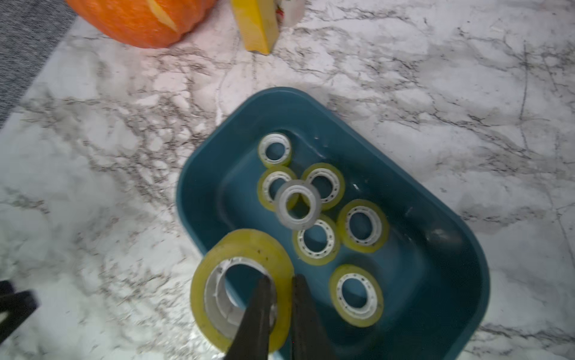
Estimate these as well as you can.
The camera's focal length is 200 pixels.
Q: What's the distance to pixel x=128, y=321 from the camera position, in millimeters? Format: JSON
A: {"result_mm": 230}
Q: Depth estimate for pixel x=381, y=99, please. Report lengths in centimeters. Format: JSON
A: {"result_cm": 26.2}
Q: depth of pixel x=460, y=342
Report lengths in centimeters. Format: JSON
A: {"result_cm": 13.7}
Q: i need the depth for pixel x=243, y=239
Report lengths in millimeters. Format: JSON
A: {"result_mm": 92}
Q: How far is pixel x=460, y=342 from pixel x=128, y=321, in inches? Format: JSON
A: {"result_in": 12.4}
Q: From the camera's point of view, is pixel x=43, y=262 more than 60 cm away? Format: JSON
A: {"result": false}
